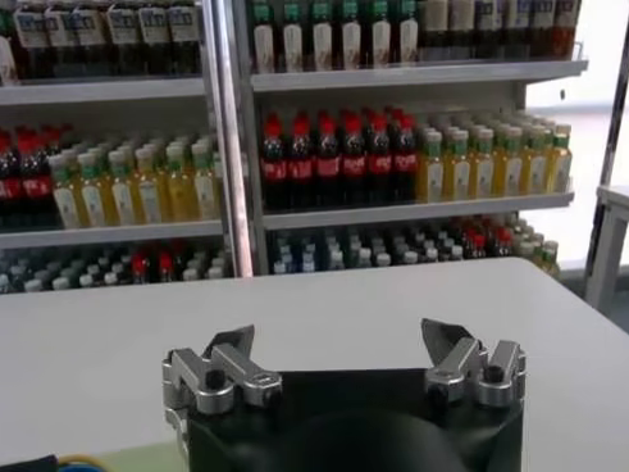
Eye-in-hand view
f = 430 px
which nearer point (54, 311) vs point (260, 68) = Point (54, 311).
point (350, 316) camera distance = 21 inches.
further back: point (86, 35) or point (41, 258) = Point (41, 258).
